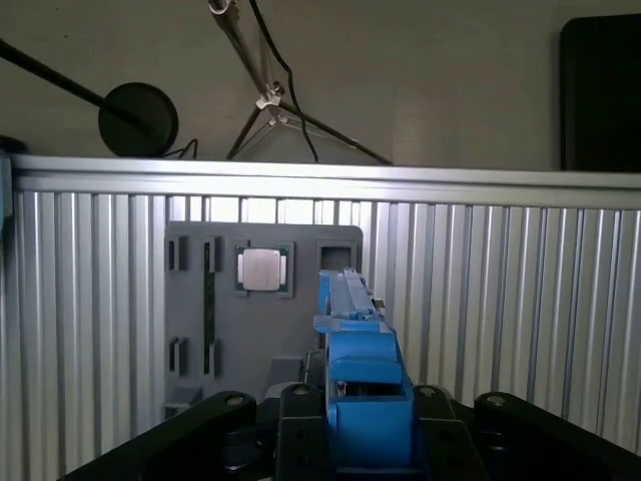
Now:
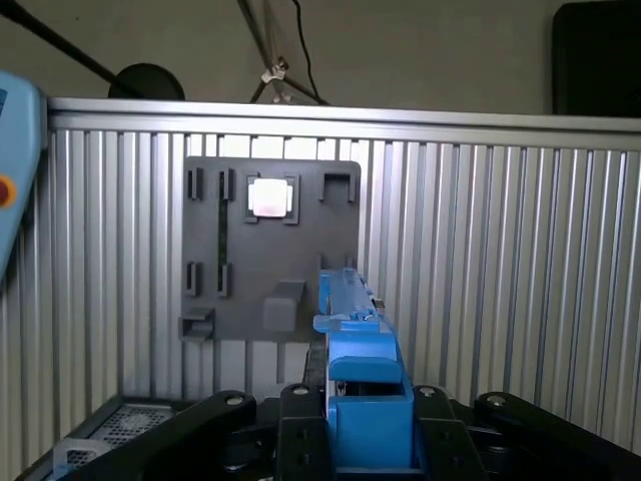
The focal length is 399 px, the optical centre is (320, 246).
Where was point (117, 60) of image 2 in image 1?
[105, 82]
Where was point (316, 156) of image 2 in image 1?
[313, 220]
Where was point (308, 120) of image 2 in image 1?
[303, 179]
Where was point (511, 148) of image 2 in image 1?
[529, 209]
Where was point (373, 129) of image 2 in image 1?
[375, 189]
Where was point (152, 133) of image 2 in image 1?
[130, 195]
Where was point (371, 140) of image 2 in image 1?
[373, 201]
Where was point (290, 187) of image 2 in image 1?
[284, 257]
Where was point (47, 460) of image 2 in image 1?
out of view
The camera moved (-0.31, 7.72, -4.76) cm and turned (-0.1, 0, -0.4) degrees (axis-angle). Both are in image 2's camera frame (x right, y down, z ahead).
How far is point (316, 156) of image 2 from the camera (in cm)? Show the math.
Match in image 1: (313, 220)
Lens distortion: small
Corrected for the turn = (313, 220) rotated by (0.1, 0, 0.4) degrees = (313, 219)
Parallax in y = 219 − 156 = 63 px
Pixels from centre = 219 − 246 = -27 px
Depth = (focal length × move down − pixels from centre × move ahead) / parallax = (399 × 7.72 − (-27) × (-4.76)) / 63 = (3080.28 − 128.52) / 63 = 2951.76 / 63 = 46.9 cm
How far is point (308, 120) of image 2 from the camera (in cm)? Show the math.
Match in image 1: (303, 179)
Lens distortion: small
Corrected for the turn = (303, 179) rotated by (0.1, 0, 0.4) degrees = (303, 178)
Parallax in y = 178 − 120 = 58 px
Pixels from centre = 178 − 246 = -68 px
Depth = (focal length × move down − pixels from centre × move ahead) / parallax = (399 × 7.72 − (-68) × (-4.76)) / 58 = (3080.28 − 323.68) / 58 = 2756.6 / 58 = 47.5 cm
